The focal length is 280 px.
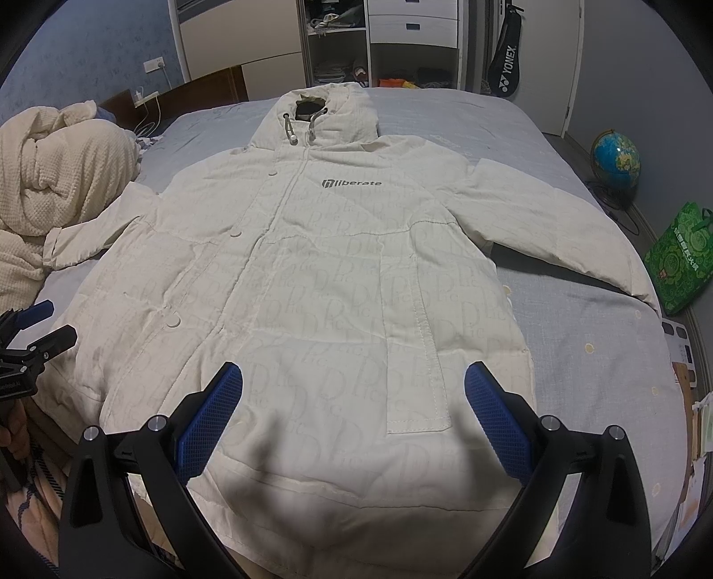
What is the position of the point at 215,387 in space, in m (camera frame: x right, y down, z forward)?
(-0.050, 0.035, 0.085)

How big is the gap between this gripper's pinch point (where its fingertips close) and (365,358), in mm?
54

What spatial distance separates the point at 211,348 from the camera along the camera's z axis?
20.1 cm

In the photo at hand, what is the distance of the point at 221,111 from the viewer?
0.918 meters

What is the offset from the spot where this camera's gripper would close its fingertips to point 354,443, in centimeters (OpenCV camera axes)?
(-0.1, 4.9, 0.6)

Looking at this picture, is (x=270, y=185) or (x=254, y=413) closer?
(x=254, y=413)

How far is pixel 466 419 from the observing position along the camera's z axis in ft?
0.455

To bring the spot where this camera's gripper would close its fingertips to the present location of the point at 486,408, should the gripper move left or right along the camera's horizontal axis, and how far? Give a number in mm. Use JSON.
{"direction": "right", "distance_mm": 48}

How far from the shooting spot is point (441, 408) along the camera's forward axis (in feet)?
0.483

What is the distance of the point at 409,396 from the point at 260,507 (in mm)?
111

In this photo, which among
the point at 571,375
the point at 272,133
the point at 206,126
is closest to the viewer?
the point at 571,375

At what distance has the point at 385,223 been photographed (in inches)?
11.83

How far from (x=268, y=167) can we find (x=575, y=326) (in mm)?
497

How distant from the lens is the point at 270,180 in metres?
0.395

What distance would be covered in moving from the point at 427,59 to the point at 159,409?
2.190 metres

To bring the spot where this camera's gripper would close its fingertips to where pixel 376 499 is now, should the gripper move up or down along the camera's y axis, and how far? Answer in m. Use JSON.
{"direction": "down", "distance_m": 0.069}

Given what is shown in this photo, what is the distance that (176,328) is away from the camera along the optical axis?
217mm

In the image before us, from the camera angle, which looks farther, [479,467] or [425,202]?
[425,202]

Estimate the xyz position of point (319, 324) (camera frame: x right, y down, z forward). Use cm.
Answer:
(-2.7, 2.8, 21.1)

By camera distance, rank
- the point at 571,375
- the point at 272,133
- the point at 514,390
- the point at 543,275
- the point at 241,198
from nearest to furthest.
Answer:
the point at 514,390, the point at 571,375, the point at 543,275, the point at 241,198, the point at 272,133

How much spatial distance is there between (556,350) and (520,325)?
0.047 metres

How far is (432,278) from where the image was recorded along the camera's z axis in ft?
0.746

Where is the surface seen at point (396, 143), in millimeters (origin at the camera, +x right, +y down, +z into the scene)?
(72, -247, 418)

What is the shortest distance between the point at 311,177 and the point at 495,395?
38.3 cm

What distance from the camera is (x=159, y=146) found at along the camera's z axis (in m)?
0.819

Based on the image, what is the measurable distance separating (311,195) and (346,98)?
0.267 metres

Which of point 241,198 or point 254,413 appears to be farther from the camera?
point 241,198
